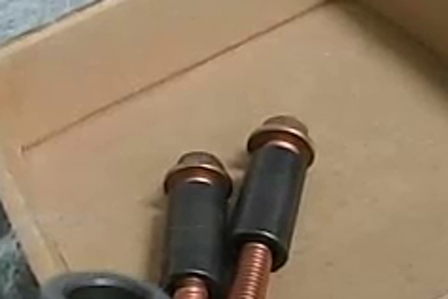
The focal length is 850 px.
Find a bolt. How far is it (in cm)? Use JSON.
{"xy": [278, 144], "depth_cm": 25.6}
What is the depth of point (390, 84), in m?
0.281
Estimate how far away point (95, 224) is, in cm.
26.9
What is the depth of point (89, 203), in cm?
27.6
